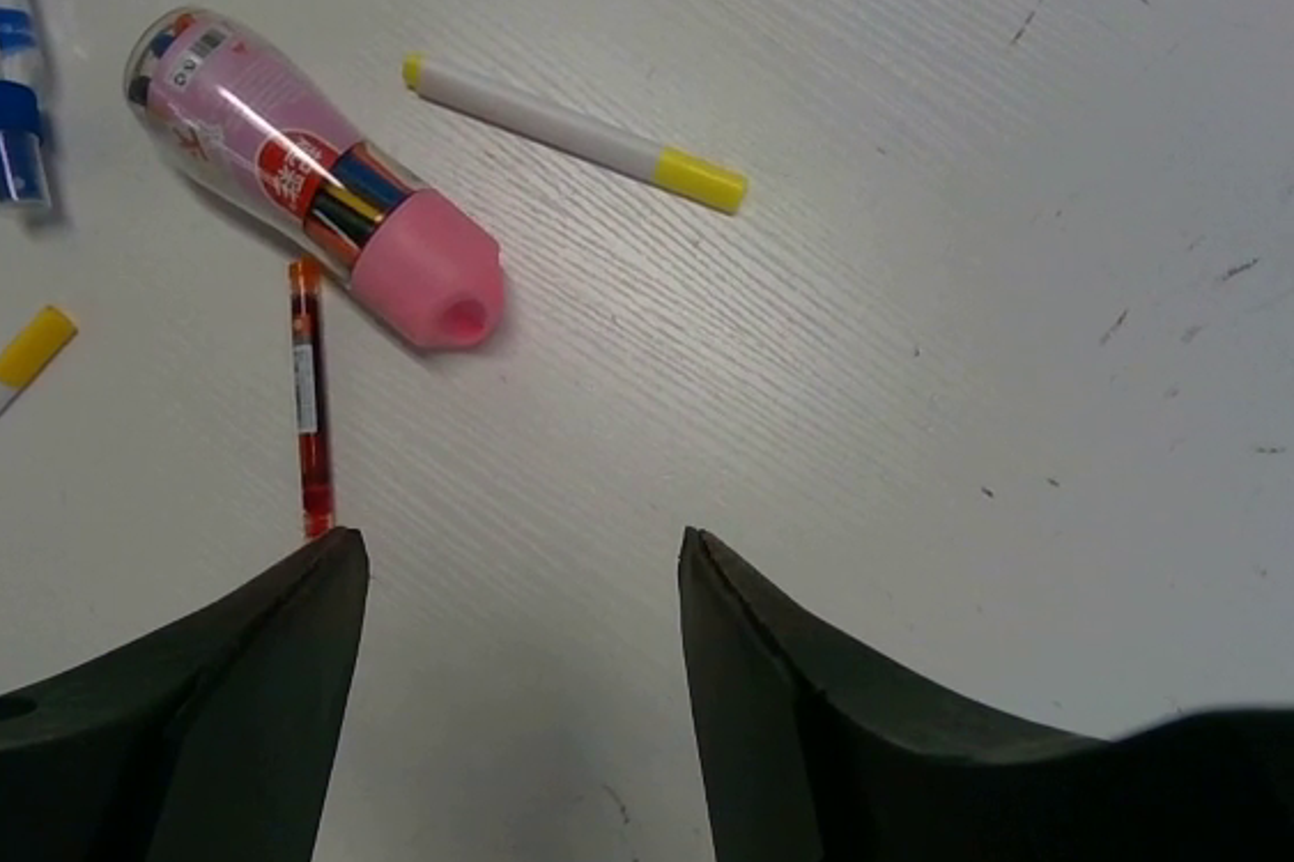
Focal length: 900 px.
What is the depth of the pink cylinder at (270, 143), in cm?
27.1
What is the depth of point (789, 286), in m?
0.301
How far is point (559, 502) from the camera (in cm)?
30.5
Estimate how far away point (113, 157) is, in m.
0.315
